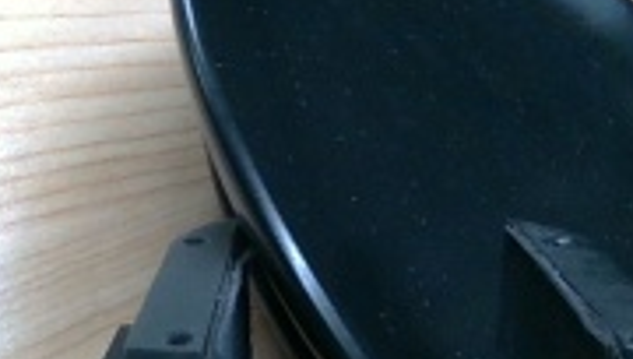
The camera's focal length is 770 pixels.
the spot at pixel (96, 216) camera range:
152 millimeters
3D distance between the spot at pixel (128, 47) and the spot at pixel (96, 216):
49 millimeters
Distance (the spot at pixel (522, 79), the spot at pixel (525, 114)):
12 millimeters
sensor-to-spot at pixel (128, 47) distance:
183 millimeters
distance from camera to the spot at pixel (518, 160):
208 millimeters
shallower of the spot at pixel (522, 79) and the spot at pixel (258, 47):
the spot at pixel (258, 47)
